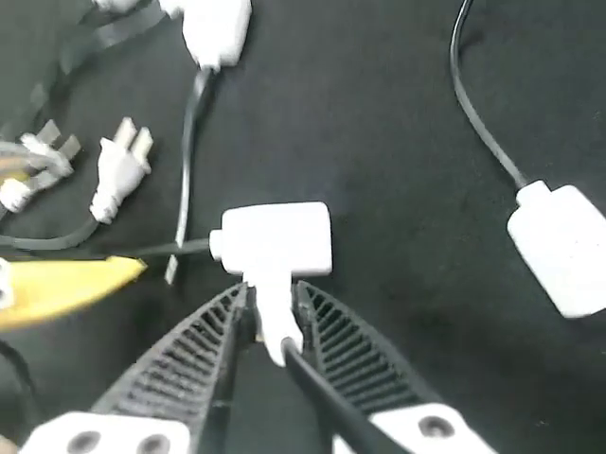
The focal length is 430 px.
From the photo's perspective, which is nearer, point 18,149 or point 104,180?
point 18,149

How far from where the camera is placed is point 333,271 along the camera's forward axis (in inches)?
8.16

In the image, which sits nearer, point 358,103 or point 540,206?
point 540,206

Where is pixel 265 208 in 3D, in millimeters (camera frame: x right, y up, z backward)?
(-15, 6, -199)

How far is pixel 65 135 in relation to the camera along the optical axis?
25.4cm

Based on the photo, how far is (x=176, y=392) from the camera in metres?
0.084

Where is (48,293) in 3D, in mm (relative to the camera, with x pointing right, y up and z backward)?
(-93, -27, -161)

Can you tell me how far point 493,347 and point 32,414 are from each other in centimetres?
22.0

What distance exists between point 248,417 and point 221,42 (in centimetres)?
19.3

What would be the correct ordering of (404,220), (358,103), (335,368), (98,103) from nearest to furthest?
(335,368) < (404,220) < (358,103) < (98,103)

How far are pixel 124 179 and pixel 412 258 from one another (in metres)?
0.154

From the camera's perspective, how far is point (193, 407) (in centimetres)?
8.0

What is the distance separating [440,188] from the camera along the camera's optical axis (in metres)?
0.210

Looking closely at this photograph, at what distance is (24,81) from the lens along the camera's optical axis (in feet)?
0.889

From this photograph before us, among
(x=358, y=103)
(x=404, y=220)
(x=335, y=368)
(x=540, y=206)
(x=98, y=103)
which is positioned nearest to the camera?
(x=335, y=368)

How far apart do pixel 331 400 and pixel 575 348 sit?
0.496ft

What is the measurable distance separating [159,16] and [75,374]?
21.1 centimetres

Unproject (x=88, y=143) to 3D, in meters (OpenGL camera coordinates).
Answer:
(-0.121, 0.045, -0.250)

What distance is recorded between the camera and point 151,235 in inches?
8.94

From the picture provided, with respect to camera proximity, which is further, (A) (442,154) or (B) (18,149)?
(A) (442,154)

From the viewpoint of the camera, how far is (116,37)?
10.59 inches

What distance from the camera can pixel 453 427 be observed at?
7.4cm

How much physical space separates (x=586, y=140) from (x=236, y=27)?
0.617 feet
